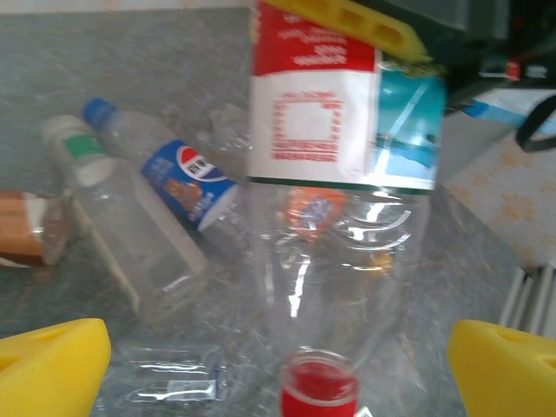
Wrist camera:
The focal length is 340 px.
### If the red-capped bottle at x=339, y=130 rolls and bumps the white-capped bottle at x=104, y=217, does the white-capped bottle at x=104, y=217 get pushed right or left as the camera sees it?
Left.

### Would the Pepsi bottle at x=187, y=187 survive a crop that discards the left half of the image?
No.

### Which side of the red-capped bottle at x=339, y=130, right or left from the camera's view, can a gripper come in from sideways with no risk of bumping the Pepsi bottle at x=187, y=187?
Right.

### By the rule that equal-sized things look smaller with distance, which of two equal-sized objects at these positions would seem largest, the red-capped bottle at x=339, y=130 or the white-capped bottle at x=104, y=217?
The red-capped bottle.

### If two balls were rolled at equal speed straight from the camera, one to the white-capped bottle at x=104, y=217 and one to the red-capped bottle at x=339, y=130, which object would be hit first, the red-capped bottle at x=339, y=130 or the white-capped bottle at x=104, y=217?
The red-capped bottle.

